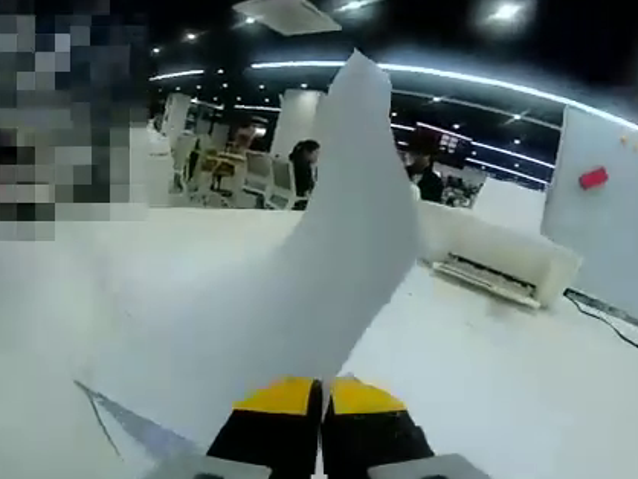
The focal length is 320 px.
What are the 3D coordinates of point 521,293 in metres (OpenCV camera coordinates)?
(0.463, 0.126, 0.627)

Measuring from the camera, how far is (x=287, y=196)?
3.099 m

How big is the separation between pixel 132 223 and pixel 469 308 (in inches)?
23.88

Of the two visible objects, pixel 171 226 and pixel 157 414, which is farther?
pixel 171 226

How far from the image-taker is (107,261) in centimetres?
33.7

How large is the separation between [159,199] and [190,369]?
6.485 feet

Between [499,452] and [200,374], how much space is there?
9.53 inches

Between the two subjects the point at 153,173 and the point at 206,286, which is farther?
the point at 153,173

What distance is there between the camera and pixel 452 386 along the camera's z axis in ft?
0.891

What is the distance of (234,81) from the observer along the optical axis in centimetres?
473.7

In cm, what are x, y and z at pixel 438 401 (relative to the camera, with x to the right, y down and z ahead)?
(10.6, 14.4, 24.5)

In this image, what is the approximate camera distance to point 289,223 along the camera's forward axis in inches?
32.05

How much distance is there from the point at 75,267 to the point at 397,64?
4.538 meters

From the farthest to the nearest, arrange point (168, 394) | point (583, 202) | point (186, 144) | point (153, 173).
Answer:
point (186, 144) → point (153, 173) → point (583, 202) → point (168, 394)

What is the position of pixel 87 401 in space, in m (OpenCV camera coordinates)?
(-0.147, 0.104, 0.146)

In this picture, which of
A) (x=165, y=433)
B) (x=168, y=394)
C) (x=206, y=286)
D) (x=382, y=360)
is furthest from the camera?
(x=206, y=286)

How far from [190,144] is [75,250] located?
10.739 feet

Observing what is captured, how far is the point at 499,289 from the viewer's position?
60.9 centimetres

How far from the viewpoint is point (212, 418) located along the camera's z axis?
0.578 ft

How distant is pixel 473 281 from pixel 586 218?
22.30 inches

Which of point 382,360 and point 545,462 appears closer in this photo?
point 545,462

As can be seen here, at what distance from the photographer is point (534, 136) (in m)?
4.461

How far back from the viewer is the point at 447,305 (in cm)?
49.8
